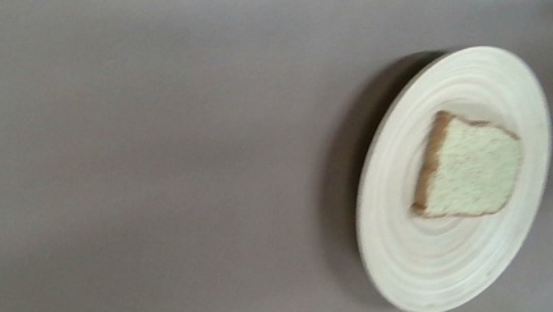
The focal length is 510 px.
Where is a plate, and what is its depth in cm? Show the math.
Location: (428, 267)
Endpoints: (409, 311), (496, 48)
Apparent size = sqrt((496 - 409)^2 + (311 - 48)^2) = 277 px
Real size ≈ 29.8 cm
Distance from the camera = focal length * real size / apparent size = 510 * 29.8 / 277 = 54.9 cm
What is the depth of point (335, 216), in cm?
53.1
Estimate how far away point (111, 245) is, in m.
0.411
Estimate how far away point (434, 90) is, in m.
0.521
